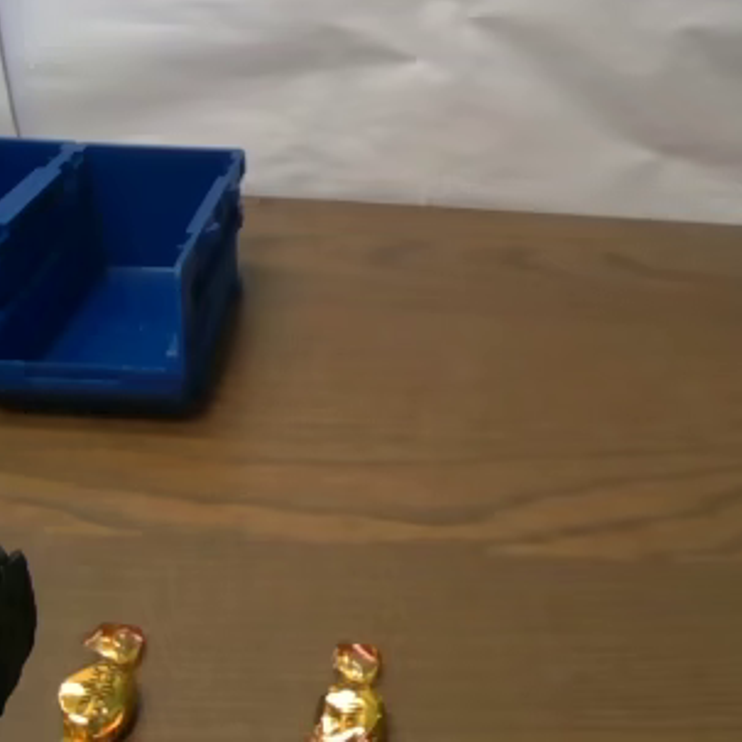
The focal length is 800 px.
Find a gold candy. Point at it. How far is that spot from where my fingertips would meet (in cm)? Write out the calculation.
Where the fingertips would meet: pixel (414, 555), depth ≈ 9.9 cm
Gold candy: pixel (99, 694), depth ≈ 24.2 cm
Forward = object depth - fingertip depth = 24.2 - 9.9 = 14.3 cm
Right of the fingertips ≈ -9.5 cm
Down from the fingertips ≈ 8.7 cm
Straight-line distance = √(forward² + right² + down²) = √(14.3² + (-9.5)² + 8.7²) = 19.2 cm
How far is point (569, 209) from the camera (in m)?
0.62
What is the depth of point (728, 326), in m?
0.49
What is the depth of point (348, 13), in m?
0.54
